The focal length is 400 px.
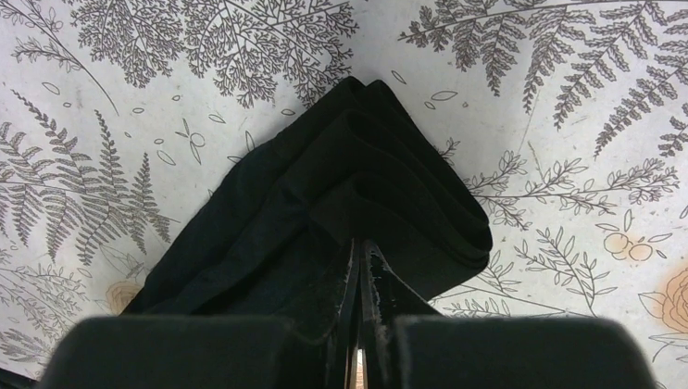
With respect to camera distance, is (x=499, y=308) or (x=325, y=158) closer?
(x=325, y=158)

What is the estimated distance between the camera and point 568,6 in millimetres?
125

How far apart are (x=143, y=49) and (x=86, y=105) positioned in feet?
0.14

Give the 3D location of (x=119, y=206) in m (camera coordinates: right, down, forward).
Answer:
(-0.115, 0.006, 0.209)

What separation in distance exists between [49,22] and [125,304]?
0.511 ft

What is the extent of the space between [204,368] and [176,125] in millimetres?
167

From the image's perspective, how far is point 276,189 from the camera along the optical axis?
164 mm

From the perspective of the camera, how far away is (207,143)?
180 millimetres

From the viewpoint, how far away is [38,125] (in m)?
0.20

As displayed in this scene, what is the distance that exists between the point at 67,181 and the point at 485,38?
0.691 ft

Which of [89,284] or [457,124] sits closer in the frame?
[457,124]

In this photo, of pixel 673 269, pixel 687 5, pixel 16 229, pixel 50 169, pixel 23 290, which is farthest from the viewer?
pixel 23 290

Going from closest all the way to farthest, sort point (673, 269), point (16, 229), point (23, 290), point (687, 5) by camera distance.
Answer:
1. point (687, 5)
2. point (673, 269)
3. point (16, 229)
4. point (23, 290)

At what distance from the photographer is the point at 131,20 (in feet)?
0.54

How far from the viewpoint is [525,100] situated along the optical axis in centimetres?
14.0

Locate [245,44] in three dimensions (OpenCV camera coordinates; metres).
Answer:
(-0.038, -0.058, 0.157)

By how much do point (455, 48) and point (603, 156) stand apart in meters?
0.07

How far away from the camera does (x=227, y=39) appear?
157 millimetres

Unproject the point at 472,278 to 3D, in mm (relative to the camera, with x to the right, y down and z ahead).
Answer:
(58, 38, 178)

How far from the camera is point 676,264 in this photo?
0.501ft

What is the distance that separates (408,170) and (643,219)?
9.3cm

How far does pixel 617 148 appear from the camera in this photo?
0.459 ft
